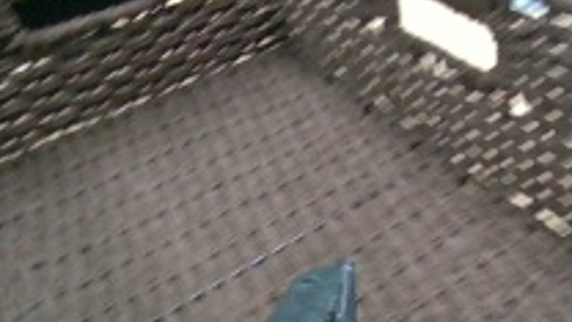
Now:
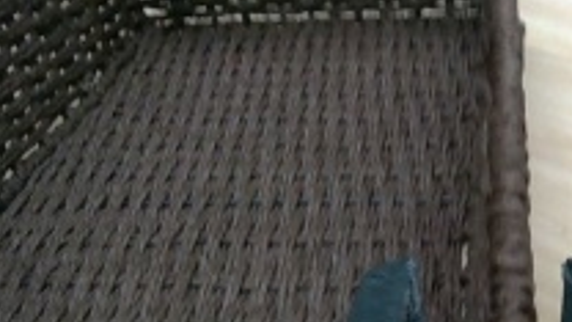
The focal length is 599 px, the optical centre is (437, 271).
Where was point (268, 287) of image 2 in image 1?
out of view
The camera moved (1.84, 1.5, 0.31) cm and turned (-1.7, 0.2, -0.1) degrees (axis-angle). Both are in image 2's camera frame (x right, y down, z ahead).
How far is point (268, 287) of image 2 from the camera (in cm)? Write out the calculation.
Match in image 1: out of view, so can't triangulate
Depth by eye ≈ 25.6 cm
